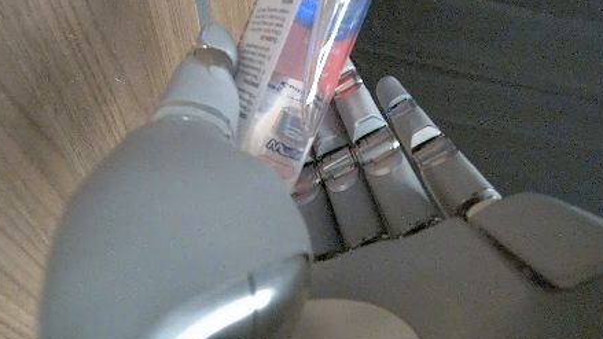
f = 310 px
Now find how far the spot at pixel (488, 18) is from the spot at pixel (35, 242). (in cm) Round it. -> ~55 cm
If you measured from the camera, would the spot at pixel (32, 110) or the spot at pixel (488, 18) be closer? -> the spot at pixel (32, 110)
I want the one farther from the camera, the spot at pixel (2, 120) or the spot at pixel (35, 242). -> the spot at pixel (35, 242)
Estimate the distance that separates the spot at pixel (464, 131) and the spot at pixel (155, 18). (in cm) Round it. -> ~51 cm
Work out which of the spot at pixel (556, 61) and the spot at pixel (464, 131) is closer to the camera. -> the spot at pixel (556, 61)
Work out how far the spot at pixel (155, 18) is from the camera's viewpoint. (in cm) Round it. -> ~25 cm
